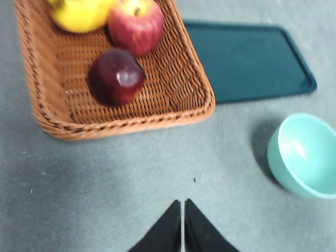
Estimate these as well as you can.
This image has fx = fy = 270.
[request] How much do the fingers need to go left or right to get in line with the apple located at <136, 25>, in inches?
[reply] 2.2 in left
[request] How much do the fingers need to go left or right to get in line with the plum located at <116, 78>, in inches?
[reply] 2.8 in left
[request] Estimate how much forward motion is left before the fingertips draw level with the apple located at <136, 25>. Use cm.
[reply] 24.4 cm
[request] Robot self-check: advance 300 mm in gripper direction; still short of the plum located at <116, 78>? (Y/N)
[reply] N
